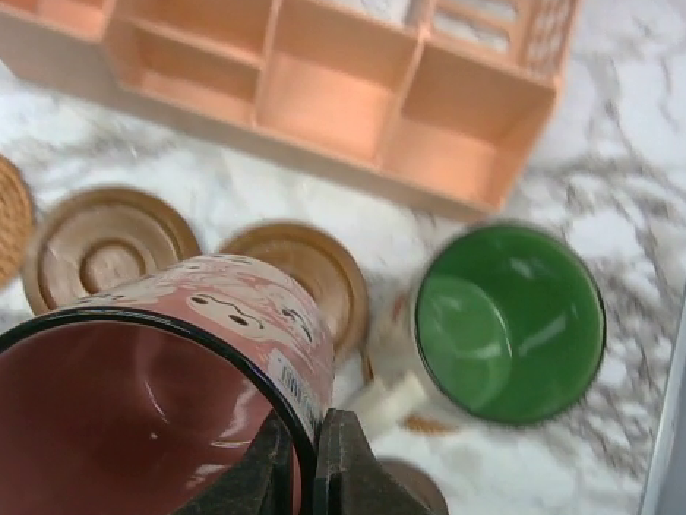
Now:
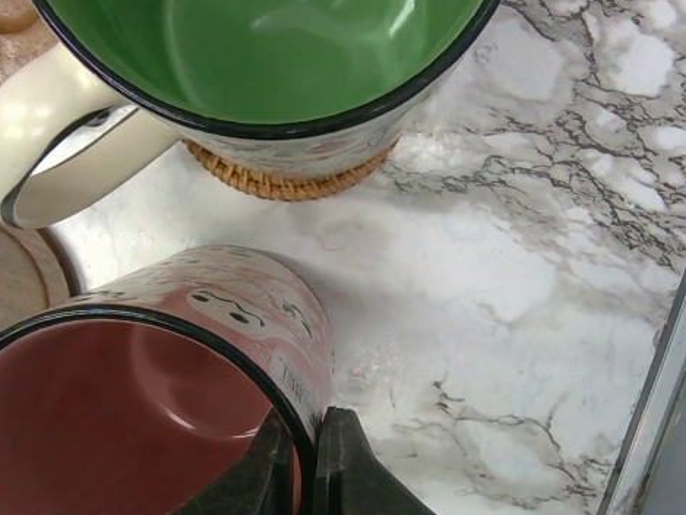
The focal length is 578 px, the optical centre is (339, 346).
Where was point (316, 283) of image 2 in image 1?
[439, 483]
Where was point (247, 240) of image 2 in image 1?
[400, 456]
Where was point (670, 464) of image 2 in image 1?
out of view
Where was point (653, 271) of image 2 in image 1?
[627, 481]
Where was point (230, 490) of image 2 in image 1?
on the gripper
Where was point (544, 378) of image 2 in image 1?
out of view
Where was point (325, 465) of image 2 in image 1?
on the gripper
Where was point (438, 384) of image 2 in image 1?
out of view
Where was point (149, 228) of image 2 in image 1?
hidden
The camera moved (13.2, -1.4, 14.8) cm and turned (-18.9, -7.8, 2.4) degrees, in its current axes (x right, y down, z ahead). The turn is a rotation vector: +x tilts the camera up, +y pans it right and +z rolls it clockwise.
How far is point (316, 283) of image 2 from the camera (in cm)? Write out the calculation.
Same point in image 1: (439, 483)
Lens distortion: small
With the camera's turn undone = (439, 483) rotated by (18.9, 7.8, -2.4) degrees = (522, 285)
Parallax in x = 522 - 316 = 206 px
Pixels from centre = 522 - 339 = 183 px
Depth = (focal length × move right - pixels from centre × move ahead) / parallax = (578 × 13.2 - 183 × 14.8) / 206 = (7629.6 - 2708.4) / 206 = 4921.2 / 206 = 23.9 cm
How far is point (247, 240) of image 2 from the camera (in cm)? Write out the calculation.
Same point in image 1: (400, 456)
Lens distortion: small
With the camera's turn undone = (400, 456) rotated by (18.9, 7.8, -2.4) degrees = (482, 259)
Parallax in x = 482 - 247 = 235 px
Pixels from centre = 482 - 339 = 143 px
Depth = (focal length × move right - pixels from centre × move ahead) / parallax = (578 × 13.2 - 143 × 14.8) / 235 = (7629.6 - 2116.4) / 235 = 5513.2 / 235 = 23.5 cm
